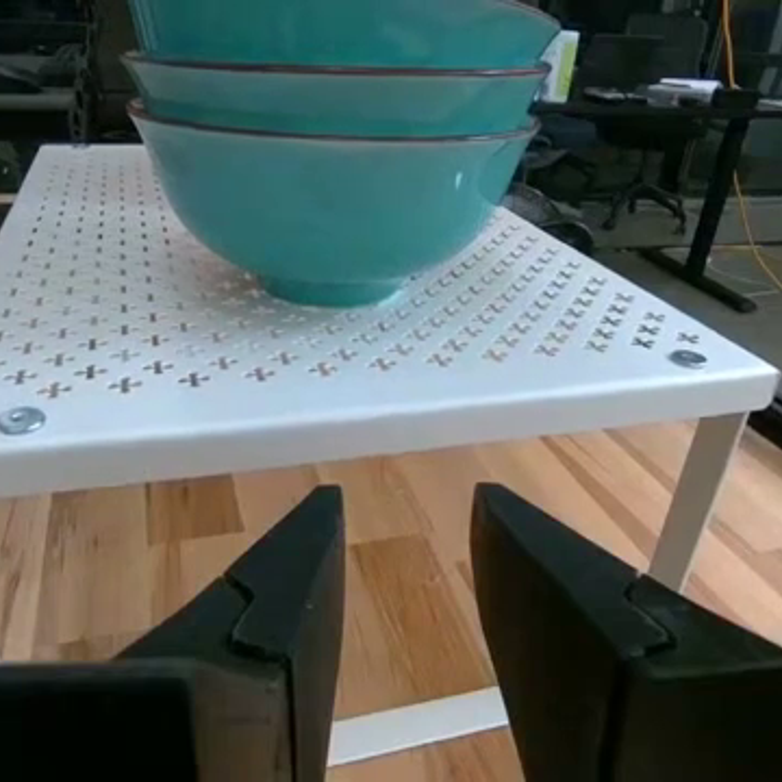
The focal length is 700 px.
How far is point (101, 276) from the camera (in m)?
0.229
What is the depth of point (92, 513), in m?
0.338
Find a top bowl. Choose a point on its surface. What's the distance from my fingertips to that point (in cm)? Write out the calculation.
Where the fingertips would meet: at (417, 511), depth ≈ 10.9 cm
Top bowl: at (385, 33), depth ≈ 15.2 cm
Ahead = object depth - fingertip depth = 15.2 - 10.9 = 4.3 cm
Right of the fingertips ≈ -0.3 cm
Down from the fingertips ≈ -9.7 cm
Distance = sqrt(ahead^2 + right^2 + down^2) = sqrt(4.3^2 + (-0.3)^2 + (-9.7)^2) = 10.6 cm
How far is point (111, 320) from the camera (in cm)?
20.0
